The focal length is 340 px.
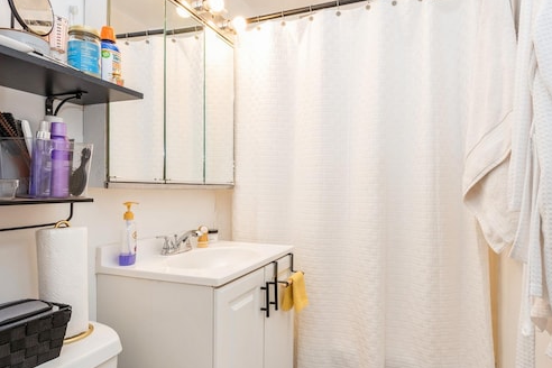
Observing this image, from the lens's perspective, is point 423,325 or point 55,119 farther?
point 423,325

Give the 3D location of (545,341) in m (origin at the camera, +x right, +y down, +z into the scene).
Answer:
(0.84, 0.49, 0.96)

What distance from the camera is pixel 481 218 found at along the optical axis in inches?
49.7

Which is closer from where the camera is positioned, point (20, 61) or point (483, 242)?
point (20, 61)

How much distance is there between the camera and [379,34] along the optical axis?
1610 mm

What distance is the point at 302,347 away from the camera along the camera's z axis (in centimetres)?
172

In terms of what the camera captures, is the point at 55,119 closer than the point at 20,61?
No

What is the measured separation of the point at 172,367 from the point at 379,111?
1352mm

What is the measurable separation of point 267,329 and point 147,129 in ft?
3.17

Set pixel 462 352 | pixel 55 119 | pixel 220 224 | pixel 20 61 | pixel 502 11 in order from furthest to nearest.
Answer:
pixel 220 224 > pixel 462 352 > pixel 502 11 > pixel 55 119 > pixel 20 61

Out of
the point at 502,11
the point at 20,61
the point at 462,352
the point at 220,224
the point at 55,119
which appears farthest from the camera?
the point at 220,224

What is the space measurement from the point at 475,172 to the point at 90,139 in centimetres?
141

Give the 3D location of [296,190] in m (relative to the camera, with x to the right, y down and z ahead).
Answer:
(0.11, 0.03, 1.77)

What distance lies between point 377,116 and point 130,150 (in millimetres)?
1079

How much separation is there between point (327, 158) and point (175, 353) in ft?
3.52

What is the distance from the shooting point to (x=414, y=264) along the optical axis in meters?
1.52

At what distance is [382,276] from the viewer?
1.54 m

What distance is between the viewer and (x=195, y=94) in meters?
1.70

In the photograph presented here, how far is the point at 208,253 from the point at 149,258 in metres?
0.27

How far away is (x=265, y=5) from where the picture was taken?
2349mm

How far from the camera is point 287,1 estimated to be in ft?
7.61

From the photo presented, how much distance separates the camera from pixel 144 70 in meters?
1.42

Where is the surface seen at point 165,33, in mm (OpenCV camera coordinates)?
(-463, -638, 1517)
